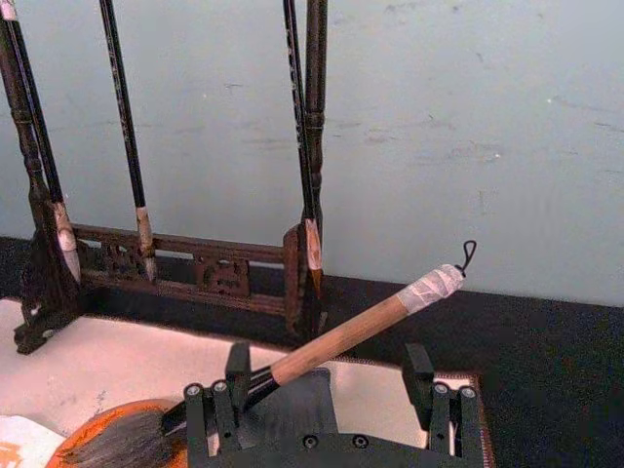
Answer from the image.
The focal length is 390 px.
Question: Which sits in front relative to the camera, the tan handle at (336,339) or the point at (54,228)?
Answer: tan handle at (336,339)

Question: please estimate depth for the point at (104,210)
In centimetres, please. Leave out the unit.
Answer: 53.0

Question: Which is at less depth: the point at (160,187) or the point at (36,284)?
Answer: point at (36,284)

